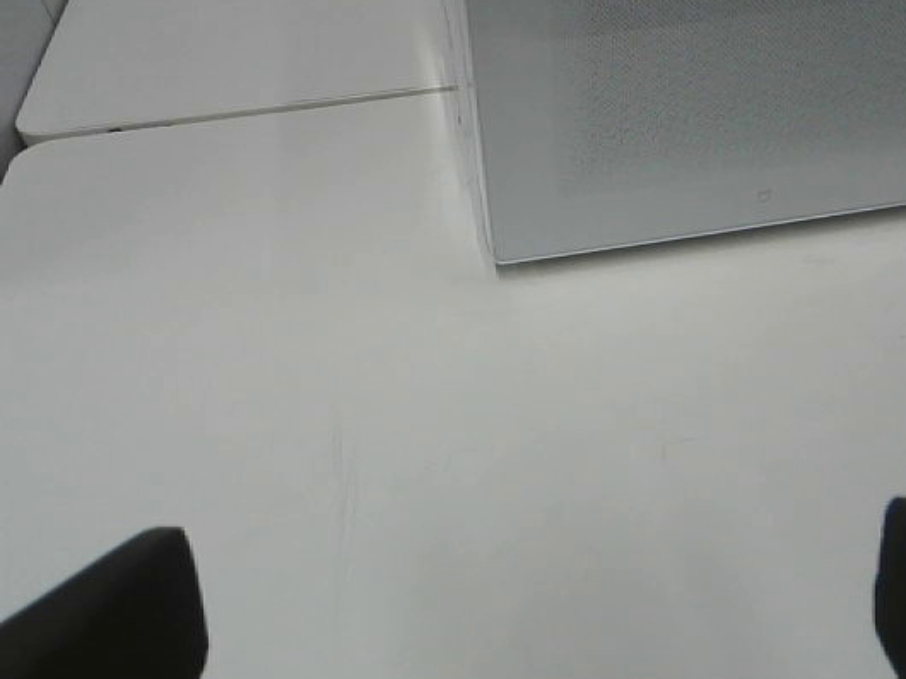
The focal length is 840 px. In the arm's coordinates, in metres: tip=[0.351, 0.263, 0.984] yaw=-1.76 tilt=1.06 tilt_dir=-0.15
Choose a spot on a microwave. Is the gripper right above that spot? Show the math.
Microwave: pixel (628, 120)
Going straight down, the gripper lands: below the picture
Gap right in the picture ≈ 0.038 m
Gap up in the picture ≈ 0.344 m
Picture right, in the arm's axes = (cos(yaw), sin(yaw)) = (cos(-1.76), sin(-1.76)) = (-0.188, -0.982)
Picture up, in the arm's axes = (-sin(yaw), cos(yaw)) = (0.982, -0.188)
Move = gap right × picture right + gap up × picture up = 0.038 × (-0.188, -0.982) + 0.344 × (0.982, -0.188) = (0.331, -0.102) m
Target = tip + move = (0.351, 0.263) + (0.331, -0.102) = (0.682, 0.161) m
Length of the move = √(0.331² + (-0.102)²) = 0.346 m
Lined up (within 0.02 m)? 0.346 ≥ 0.02, so no
